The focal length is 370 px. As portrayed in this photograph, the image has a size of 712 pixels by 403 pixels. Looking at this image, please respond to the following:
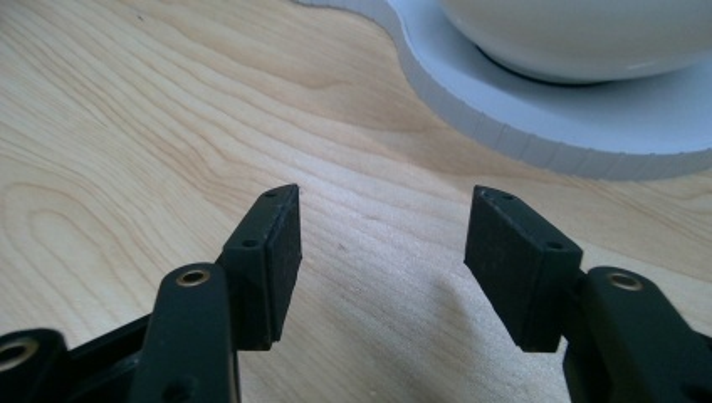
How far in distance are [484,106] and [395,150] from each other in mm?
39

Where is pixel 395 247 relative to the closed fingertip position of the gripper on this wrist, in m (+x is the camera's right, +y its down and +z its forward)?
(0.005, 0.007, 0.014)

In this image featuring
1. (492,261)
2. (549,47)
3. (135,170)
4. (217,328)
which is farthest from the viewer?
(135,170)

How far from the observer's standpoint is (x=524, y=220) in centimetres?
8.3

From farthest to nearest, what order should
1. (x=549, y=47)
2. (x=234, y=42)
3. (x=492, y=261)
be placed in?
(x=234, y=42)
(x=549, y=47)
(x=492, y=261)

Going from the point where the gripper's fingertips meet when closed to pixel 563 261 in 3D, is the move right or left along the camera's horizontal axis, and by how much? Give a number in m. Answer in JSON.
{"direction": "right", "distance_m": 0.032}

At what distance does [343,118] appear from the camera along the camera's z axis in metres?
0.16

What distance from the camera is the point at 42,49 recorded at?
0.657 ft

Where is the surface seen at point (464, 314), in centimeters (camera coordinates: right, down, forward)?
(3.4, 3.5, 11.4)

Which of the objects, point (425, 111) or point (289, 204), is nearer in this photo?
point (289, 204)

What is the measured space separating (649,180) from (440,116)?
0.08 metres

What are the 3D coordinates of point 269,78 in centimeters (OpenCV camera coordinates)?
(-4.2, -6.1, 17.9)

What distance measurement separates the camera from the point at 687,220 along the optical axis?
0.13 m

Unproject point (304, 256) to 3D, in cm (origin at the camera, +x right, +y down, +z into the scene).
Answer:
(-1.7, 1.9, 12.7)

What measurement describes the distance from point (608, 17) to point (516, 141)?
0.163ft

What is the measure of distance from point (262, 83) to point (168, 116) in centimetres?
4.6

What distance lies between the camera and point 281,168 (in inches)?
5.82

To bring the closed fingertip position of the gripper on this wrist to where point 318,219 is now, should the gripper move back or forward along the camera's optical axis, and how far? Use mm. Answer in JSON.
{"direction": "forward", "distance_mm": 22}

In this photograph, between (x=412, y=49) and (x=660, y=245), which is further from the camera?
(x=412, y=49)

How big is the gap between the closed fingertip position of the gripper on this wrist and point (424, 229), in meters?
0.02

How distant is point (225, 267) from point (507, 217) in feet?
0.21

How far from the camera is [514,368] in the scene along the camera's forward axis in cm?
10.5

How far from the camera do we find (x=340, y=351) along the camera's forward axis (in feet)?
0.36

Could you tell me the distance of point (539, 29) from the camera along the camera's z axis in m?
0.11

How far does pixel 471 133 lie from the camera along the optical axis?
15.0 centimetres

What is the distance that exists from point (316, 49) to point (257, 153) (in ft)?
0.24

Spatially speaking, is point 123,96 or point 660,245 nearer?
point 660,245
